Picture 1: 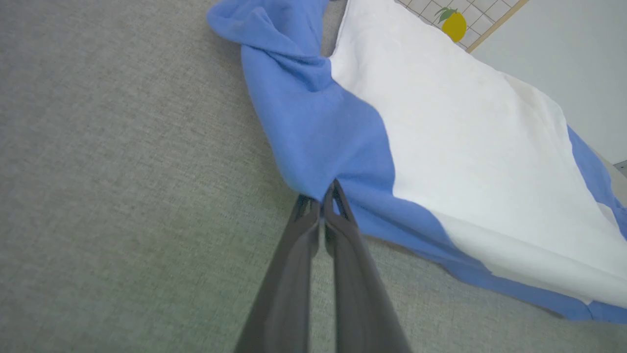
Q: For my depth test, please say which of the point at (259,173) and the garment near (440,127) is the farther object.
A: garment near (440,127)
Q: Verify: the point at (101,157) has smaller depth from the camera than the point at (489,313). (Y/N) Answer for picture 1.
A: Y
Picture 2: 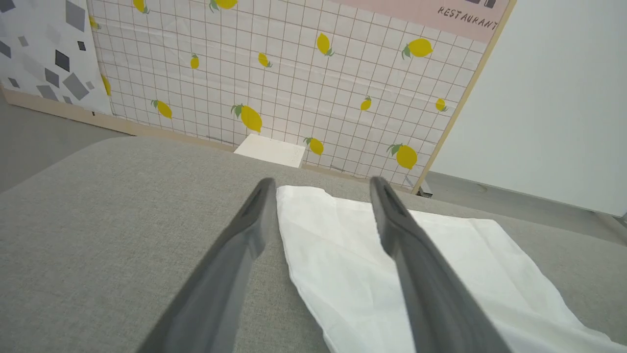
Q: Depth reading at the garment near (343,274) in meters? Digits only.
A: 0.241
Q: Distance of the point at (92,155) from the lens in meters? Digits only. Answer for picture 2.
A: 0.349
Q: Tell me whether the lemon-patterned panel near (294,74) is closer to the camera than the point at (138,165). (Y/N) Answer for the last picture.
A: N
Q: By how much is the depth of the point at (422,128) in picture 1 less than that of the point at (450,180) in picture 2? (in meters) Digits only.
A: 0.941
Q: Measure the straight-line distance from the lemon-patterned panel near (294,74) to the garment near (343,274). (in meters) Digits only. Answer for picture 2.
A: 0.705
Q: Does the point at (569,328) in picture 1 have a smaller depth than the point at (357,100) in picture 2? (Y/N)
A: Y
